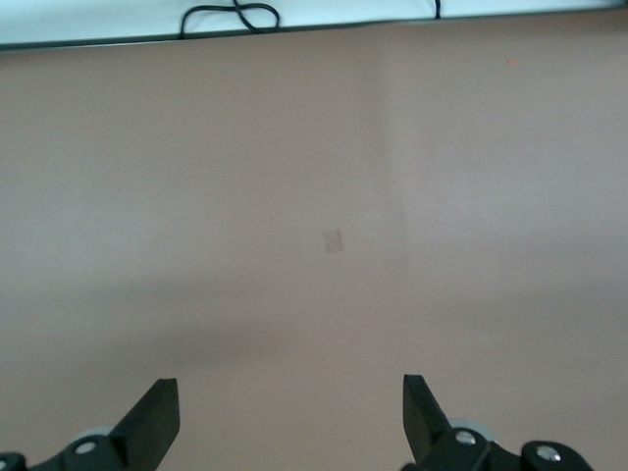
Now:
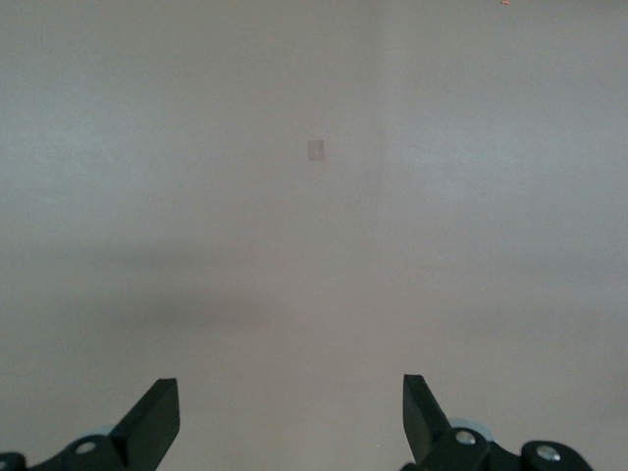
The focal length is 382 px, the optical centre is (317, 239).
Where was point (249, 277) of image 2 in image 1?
[277, 389]
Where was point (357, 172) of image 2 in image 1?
[381, 260]
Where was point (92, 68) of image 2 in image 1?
[89, 188]
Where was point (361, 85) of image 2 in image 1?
[373, 168]
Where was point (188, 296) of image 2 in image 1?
[212, 419]
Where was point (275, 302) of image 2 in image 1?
[308, 414]
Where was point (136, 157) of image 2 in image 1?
[142, 274]
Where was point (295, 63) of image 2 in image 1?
[300, 154]
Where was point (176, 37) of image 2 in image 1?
[172, 145]
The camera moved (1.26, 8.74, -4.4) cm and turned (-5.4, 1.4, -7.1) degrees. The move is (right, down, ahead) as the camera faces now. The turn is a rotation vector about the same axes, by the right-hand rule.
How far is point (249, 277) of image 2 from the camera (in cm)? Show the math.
Same point in image 1: (277, 389)
Lens distortion: small
Without the rotation = (277, 389) rotated by (5.4, -1.4, 7.1) degrees = (253, 343)
Parallax in y = 343 − 277 = 66 px
Pixels from centre = 343 − 239 = 104 px
Depth = (focal length × move down − pixels from centre × move ahead) / parallax = (382 × 8.74 − 104 × (-4.4)) / 66 = (3338.68 − (-457.6)) / 66 = 3796.28 / 66 = 57.5 cm
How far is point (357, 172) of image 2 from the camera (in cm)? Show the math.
Same point in image 1: (381, 260)
Lens distortion: small
Without the rotation = (381, 260) rotated by (5.4, -1.4, 7.1) degrees = (371, 231)
Parallax in y = 231 − 172 = 59 px
Pixels from centre = 231 − 239 = -8 px
Depth = (focal length × move down − pixels from centre × move ahead) / parallax = (382 × 8.74 − (-8) × (-4.4)) / 59 = (3338.68 − 35.2) / 59 = 3303.48 / 59 = 56.0 cm
